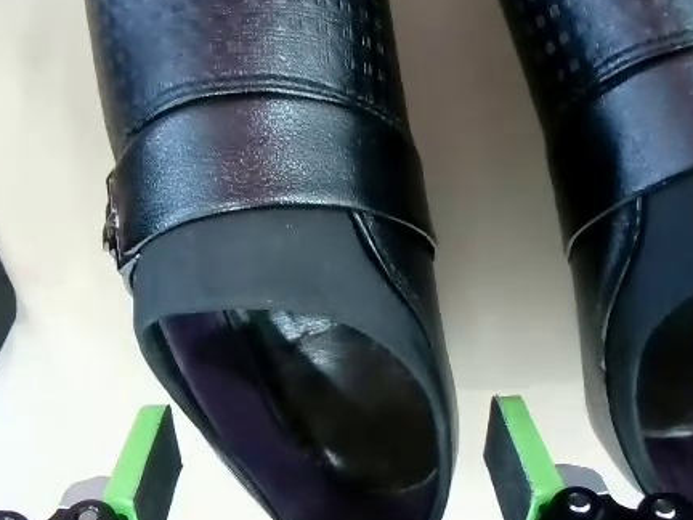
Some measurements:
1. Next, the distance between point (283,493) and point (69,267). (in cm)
roughly 13.1 cm
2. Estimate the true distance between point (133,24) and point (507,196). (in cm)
roughly 13.1 cm
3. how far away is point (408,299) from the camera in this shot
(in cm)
roughly 11.5 cm
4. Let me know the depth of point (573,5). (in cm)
roughly 10.8 cm
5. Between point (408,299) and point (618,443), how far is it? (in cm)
roughly 7.9 cm
